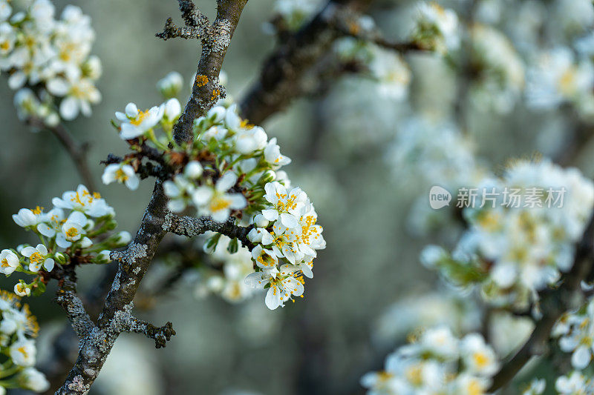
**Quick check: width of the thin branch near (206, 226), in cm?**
0.6 cm

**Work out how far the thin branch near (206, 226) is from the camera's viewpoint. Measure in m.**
0.333 m

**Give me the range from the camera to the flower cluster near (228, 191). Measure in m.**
0.327 m

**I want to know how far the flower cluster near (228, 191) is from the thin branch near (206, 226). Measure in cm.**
1.8 cm

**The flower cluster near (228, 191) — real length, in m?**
0.101 m

